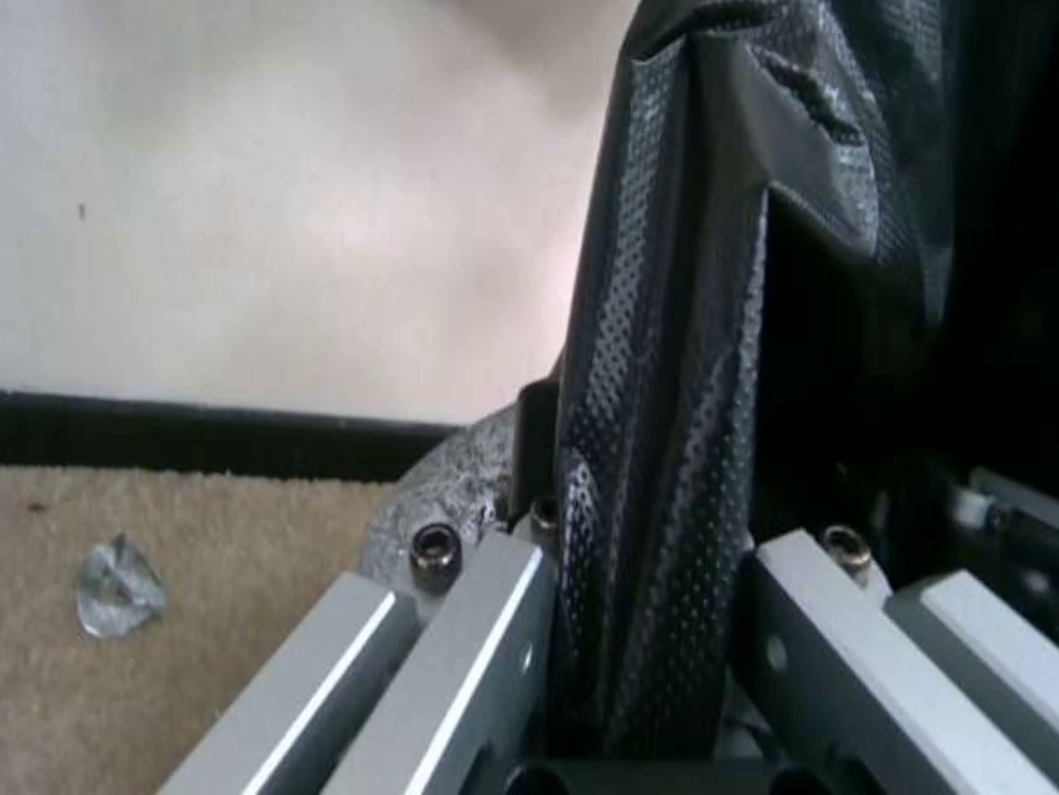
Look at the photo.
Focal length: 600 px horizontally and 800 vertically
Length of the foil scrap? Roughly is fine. 6cm
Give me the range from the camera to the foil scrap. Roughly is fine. 40cm
